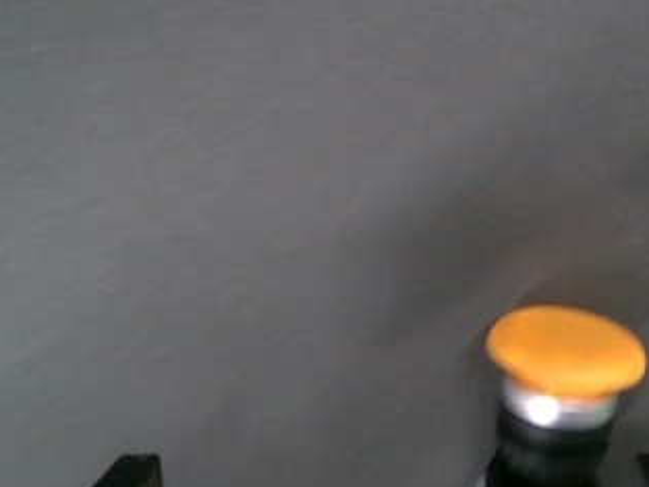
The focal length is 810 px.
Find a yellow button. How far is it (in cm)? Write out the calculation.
Location: (560, 351)
Edge pixels: (488, 351), (643, 351)
Apparent size = 643 - 488 = 155 px
True size ≈ 3.8 cm
Distance from the camera = focal length · true size / apparent size = 810 · 3.8 / 155 = 19.9 cm
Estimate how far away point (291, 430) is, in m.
0.223
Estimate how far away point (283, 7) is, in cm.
19.9
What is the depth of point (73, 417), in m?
0.221
